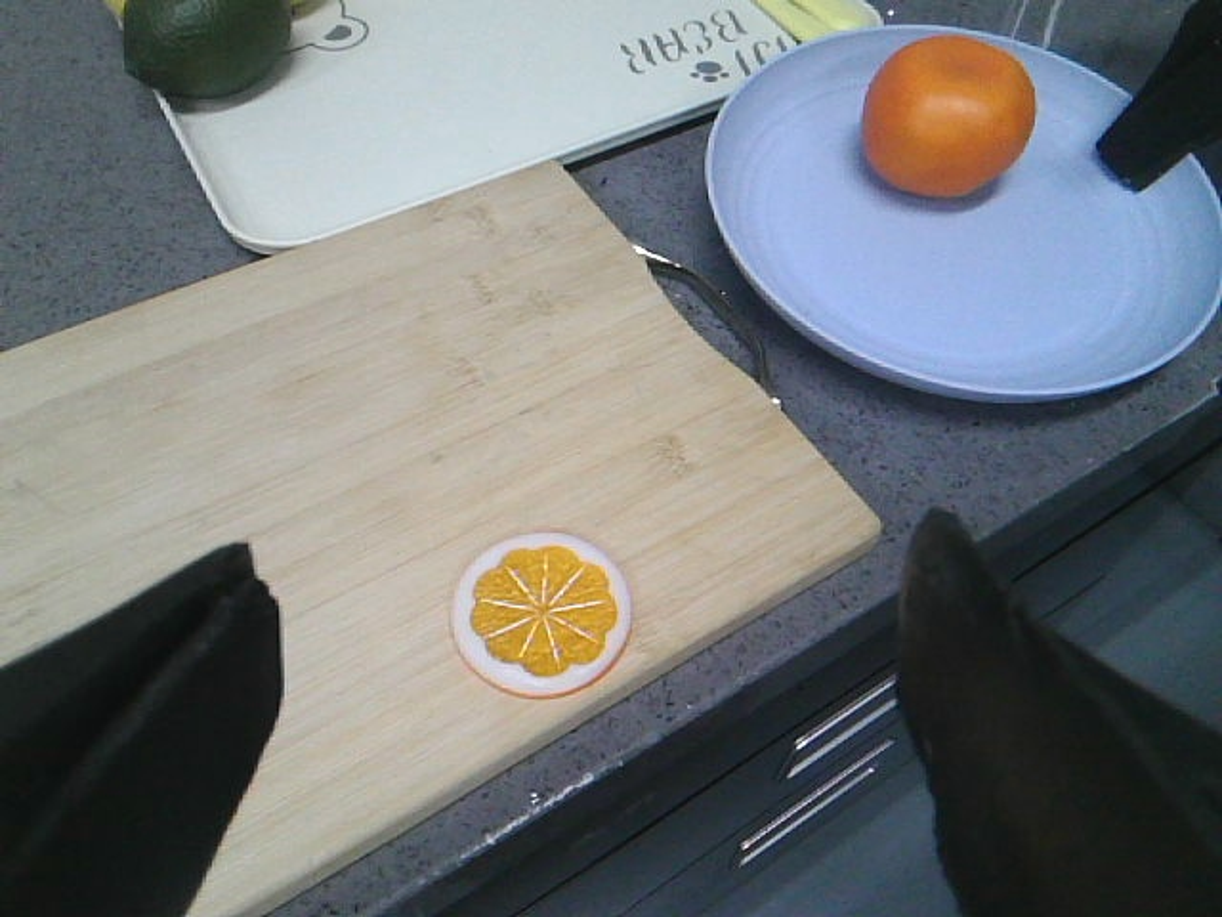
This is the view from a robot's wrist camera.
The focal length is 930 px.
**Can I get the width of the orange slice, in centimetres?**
About 5.7 cm, judging by the image.

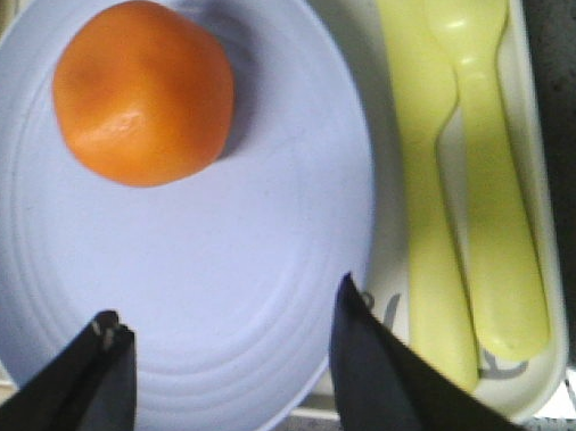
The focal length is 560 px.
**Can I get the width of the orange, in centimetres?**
About 6.9 cm, judging by the image.

